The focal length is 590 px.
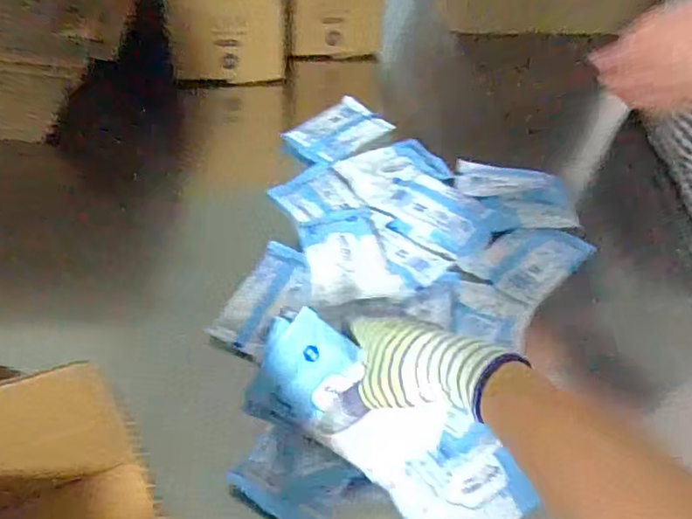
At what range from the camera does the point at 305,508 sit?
1.552 ft

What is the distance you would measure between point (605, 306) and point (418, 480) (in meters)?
0.535

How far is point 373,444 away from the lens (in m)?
0.495

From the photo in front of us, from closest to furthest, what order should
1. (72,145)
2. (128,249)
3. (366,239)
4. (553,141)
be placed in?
(366,239) < (72,145) < (128,249) < (553,141)

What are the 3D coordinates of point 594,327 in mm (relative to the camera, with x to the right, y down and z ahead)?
(380, 104, 902)

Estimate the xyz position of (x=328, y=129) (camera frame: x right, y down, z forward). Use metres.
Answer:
(-0.025, -0.180, 0.816)

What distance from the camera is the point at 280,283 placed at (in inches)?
24.37

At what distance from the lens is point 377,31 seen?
3.246 ft

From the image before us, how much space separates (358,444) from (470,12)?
0.926 meters

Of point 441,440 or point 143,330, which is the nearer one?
point 441,440

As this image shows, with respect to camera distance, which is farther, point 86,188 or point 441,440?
point 86,188

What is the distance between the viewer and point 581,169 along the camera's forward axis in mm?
1195

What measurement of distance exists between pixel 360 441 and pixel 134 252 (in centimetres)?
54.7

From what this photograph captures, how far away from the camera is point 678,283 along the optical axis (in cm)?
79.0

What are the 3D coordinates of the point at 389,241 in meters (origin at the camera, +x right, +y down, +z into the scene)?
(0.048, -0.020, 0.658)

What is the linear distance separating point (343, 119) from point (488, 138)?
1.636 ft

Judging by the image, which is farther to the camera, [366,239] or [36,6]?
[36,6]

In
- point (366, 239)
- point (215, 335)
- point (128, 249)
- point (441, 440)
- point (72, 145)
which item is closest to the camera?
point (441, 440)

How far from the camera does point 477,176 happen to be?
76.3 centimetres

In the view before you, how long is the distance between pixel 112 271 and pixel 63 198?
0.128m

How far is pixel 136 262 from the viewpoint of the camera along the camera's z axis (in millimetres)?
900

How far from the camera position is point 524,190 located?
744mm

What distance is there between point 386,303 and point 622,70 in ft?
1.094
